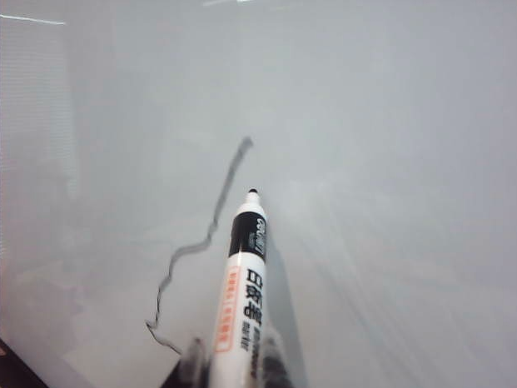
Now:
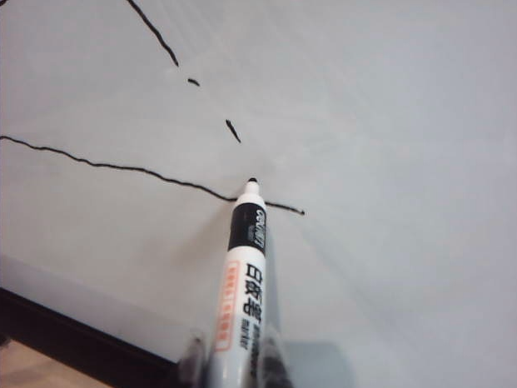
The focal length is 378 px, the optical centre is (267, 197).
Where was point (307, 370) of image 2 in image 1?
out of view
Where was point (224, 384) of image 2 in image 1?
moved
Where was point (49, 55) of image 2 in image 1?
hidden
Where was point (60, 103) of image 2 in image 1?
hidden
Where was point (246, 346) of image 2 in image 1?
moved
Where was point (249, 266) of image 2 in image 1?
moved
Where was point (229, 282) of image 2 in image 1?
moved
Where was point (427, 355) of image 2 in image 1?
out of view
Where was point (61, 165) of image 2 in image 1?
hidden
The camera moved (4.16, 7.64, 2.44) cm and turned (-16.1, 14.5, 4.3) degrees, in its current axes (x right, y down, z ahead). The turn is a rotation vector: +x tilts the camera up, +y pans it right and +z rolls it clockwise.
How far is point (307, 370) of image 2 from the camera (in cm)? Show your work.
Match in image 1: out of view, so can't triangulate
Depth by eye ≈ 24.6 cm
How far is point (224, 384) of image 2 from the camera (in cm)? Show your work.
Match in image 1: it moved, so can't triangulate
Depth by eye ≈ 8.5 cm
